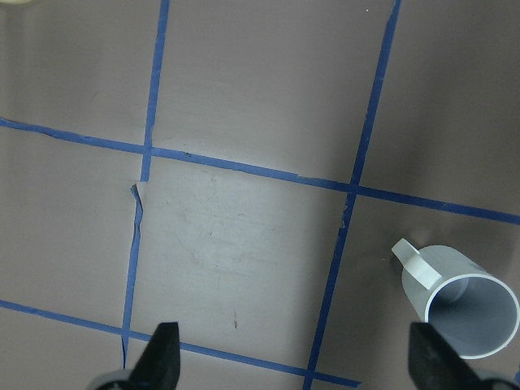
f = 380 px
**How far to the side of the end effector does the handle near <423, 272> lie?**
13.6 centimeters to the right

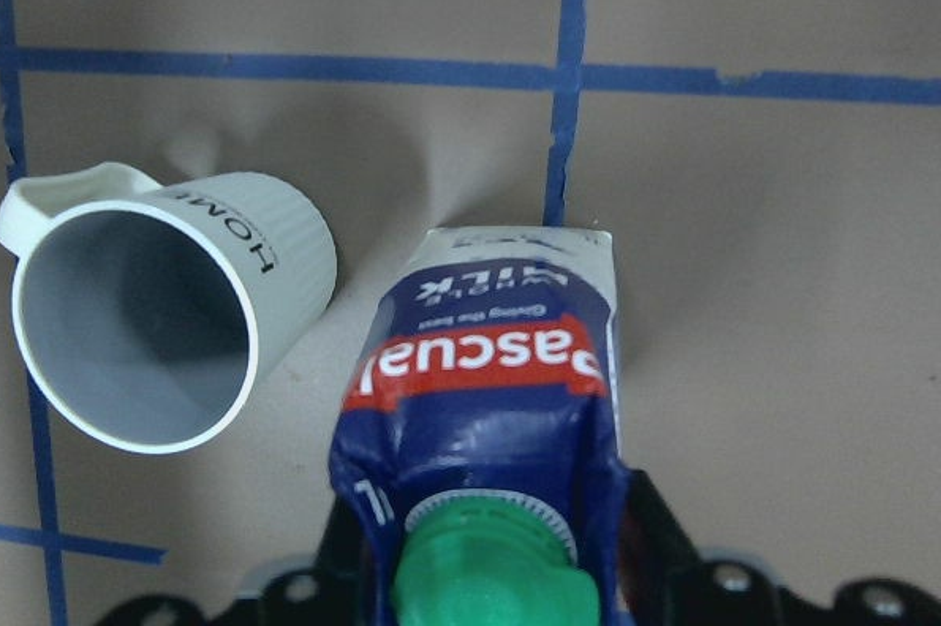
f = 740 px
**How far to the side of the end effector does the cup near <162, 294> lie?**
12.6 centimeters to the left

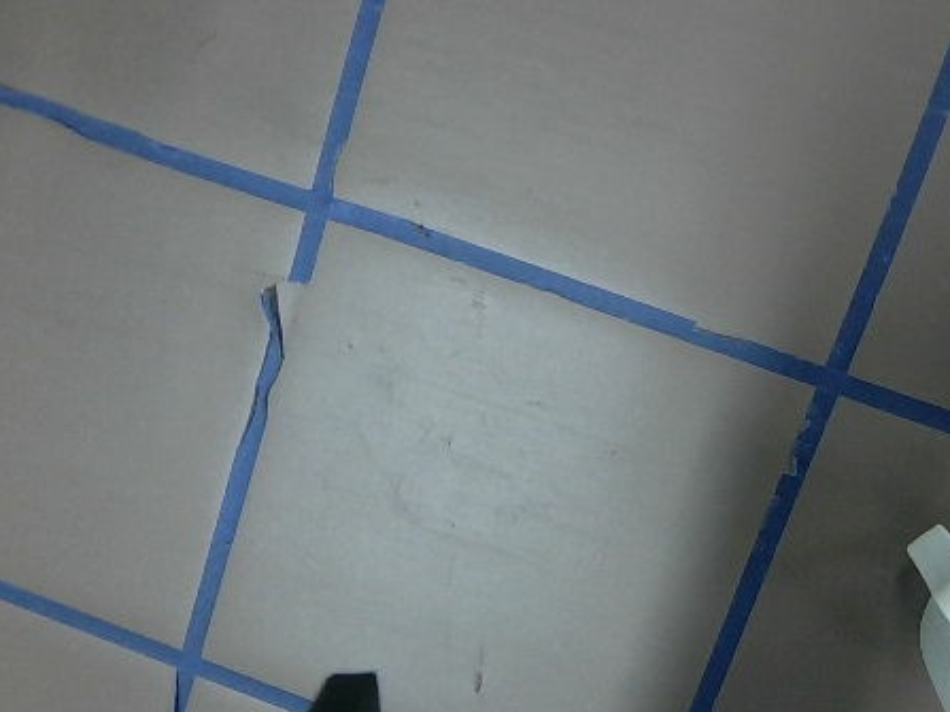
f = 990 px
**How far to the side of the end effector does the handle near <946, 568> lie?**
12.3 centimeters to the right

